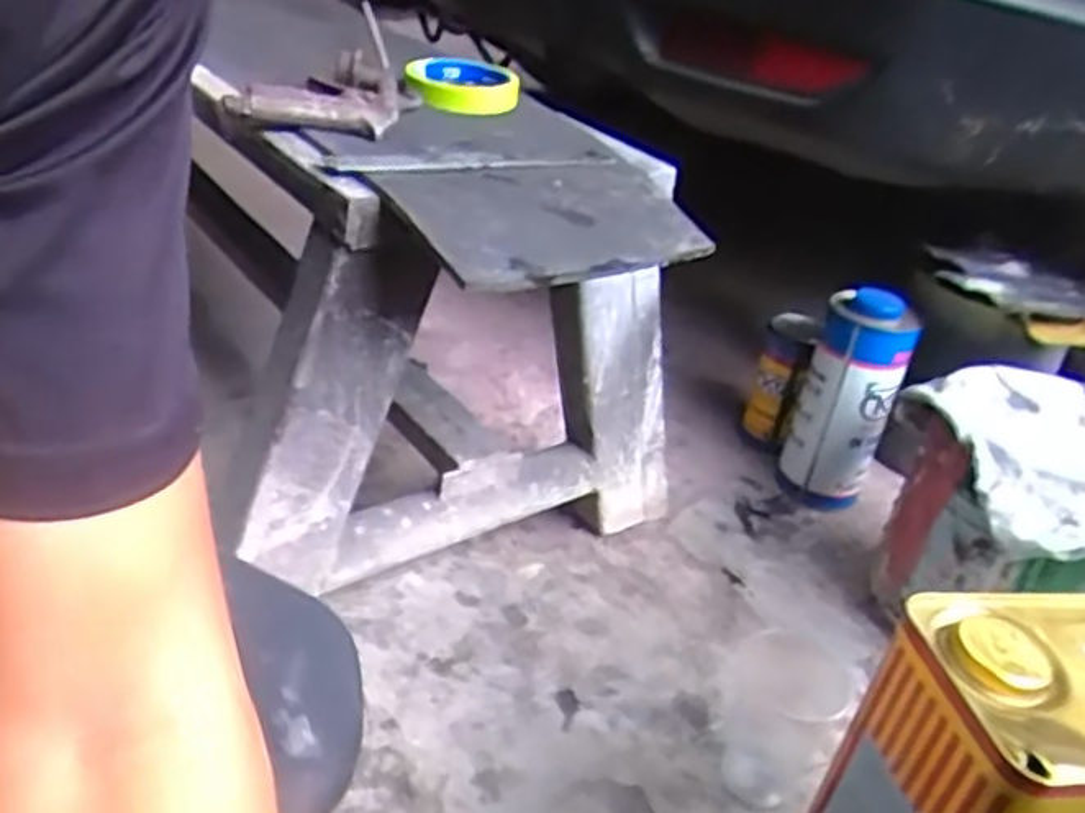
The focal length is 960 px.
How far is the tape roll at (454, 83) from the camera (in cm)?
76.1
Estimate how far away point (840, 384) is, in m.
0.88
